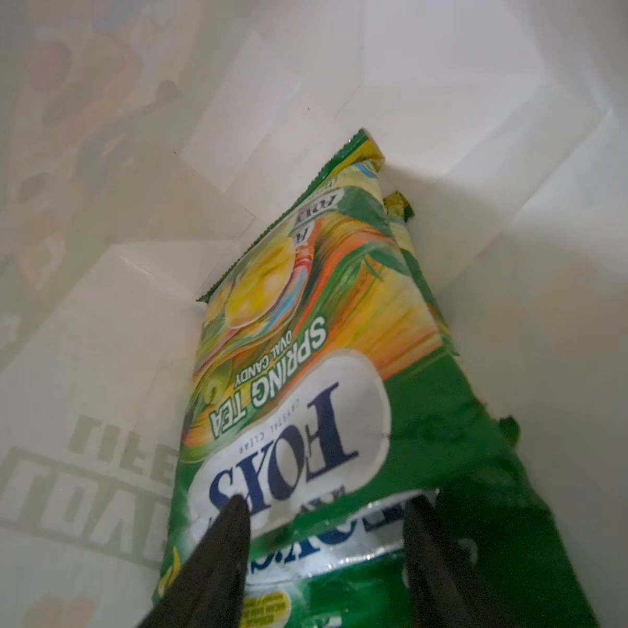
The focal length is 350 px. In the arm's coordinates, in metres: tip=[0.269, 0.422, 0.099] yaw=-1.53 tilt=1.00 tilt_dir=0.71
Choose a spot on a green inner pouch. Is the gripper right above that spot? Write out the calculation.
Green inner pouch: pixel (310, 354)
Going straight down, the gripper lands at: (323, 512)
Gap right in the image: about -0.014 m
Gap up in the image: about 0.043 m
Image right, in the arm's axes = (cos(yaw), sin(yaw)) = (cos(-1.53), sin(-1.53)) = (0.041, -0.999)
Image up, in the arm's axes = (-sin(yaw), cos(yaw)) = (0.999, 0.041)
Move = gap right * image right + gap up * image up = -0.014 * (0.041, -0.999) + 0.043 * (0.999, 0.041) = (0.042, 0.016) m
Goal = tip + move = (0.269, 0.422) + (0.042, 0.016) = (0.311, 0.438) m
Length of the move = sqrt(0.042^2 + 0.016^2) = 0.045 m
Lined up (within 0.02 m)? 0.045 >= 0.02, so no
